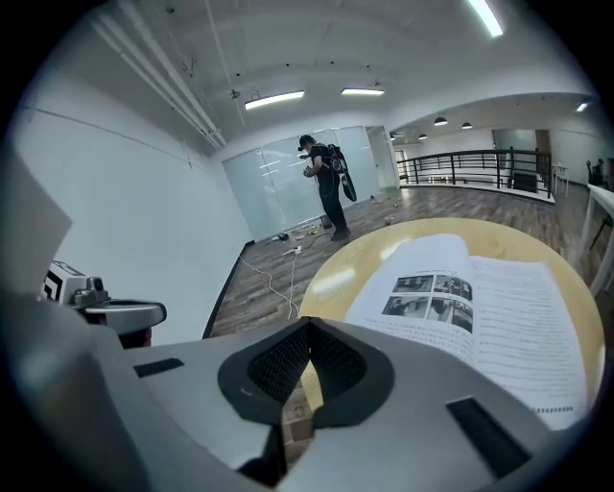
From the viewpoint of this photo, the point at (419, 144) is 162.3 in away.
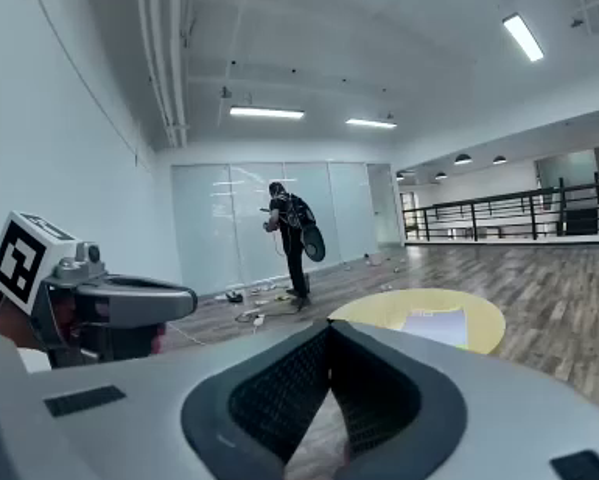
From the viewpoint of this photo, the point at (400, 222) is 225.9 in away.
